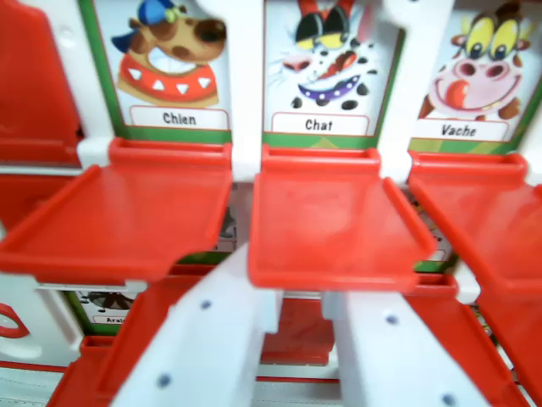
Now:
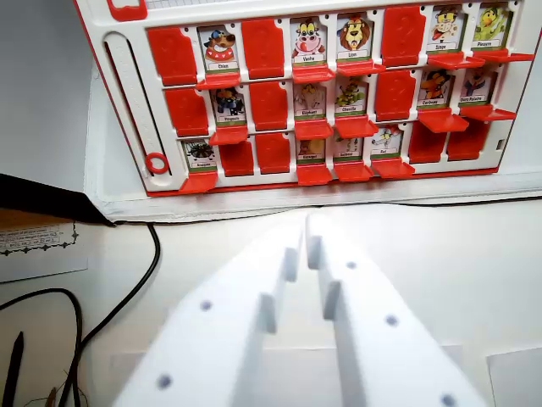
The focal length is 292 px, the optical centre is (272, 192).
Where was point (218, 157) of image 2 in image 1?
hidden
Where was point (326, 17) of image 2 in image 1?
out of view
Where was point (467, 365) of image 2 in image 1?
out of view
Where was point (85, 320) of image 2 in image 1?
out of view
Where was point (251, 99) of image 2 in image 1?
hidden
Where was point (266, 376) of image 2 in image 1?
out of view
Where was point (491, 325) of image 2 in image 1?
out of view
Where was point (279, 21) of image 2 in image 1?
out of view
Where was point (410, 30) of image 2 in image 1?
out of view
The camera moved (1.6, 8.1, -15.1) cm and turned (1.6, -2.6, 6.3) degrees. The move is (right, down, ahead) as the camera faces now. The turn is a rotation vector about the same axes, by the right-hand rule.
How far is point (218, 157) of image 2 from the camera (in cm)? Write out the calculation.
In image 1: hidden, so can't triangulate
Estimated depth ≈ 24.9 cm
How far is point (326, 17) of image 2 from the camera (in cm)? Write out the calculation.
In image 1: out of view, so can't triangulate
Estimated depth ≈ 19.7 cm
